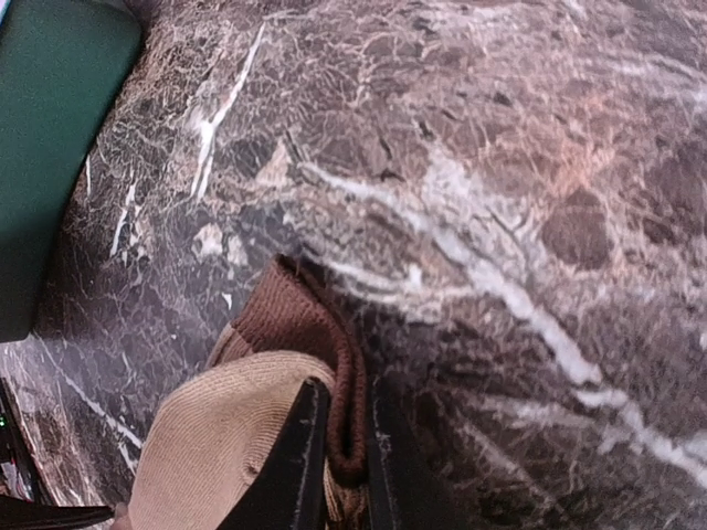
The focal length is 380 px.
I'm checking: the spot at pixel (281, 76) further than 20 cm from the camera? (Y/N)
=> N
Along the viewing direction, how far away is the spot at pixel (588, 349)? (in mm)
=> ~68 mm
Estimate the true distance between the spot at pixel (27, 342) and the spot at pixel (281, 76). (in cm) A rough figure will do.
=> ~34 cm
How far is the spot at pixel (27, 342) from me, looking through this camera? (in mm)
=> ~265 mm
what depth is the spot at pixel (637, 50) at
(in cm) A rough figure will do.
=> ~6 cm
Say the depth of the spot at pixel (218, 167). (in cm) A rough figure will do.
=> ~13 cm
